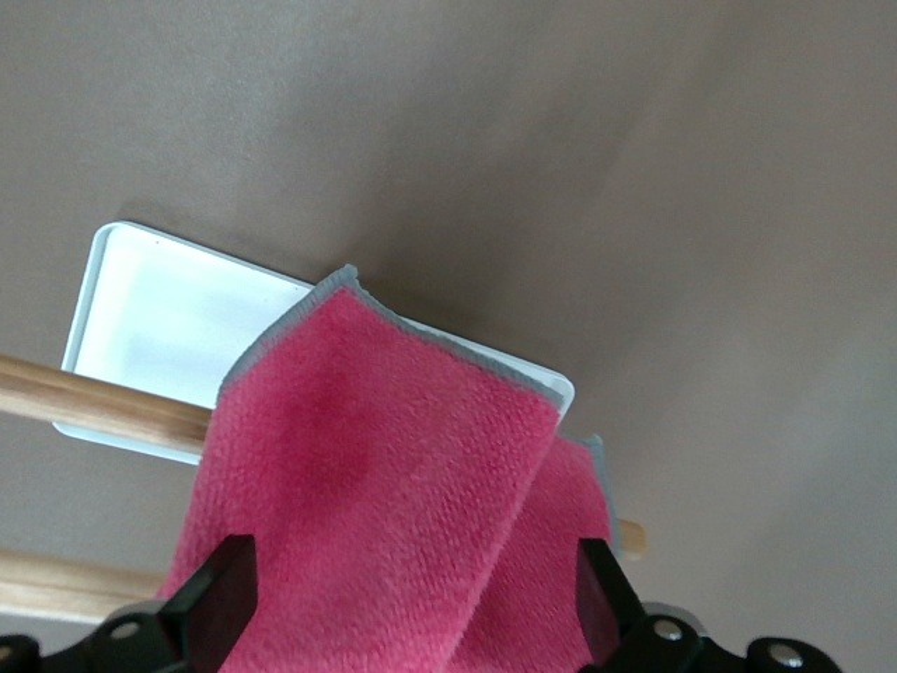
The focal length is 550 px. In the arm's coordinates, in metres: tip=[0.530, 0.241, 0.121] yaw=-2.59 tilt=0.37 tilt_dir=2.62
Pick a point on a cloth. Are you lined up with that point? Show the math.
Cloth: at (415, 504)
Where the gripper would land: (418, 548)
Offset right in the image ≈ 0.000 m
Offset up in the image ≈ 0.025 m
Image right, in the arm's axes = (cos(yaw), sin(yaw)) = (cos(-2.59), sin(-2.59)) = (-0.852, -0.524)
Image up, in the arm's axes = (-sin(yaw), cos(yaw)) = (0.524, -0.852)
Move = offset right × image right + offset up × image up = 0.000 × (-0.852, -0.524) + 0.025 × (0.524, -0.852) = (0.013, -0.021) m
Target = tip + move = (0.530, 0.241) + (0.013, -0.021) = (0.543, 0.220) m
Distance to move = √(0.013² + (-0.021)²) = 0.025 m
Lined up (within 0.02 m)? 0.025 ≥ 0.02, so no
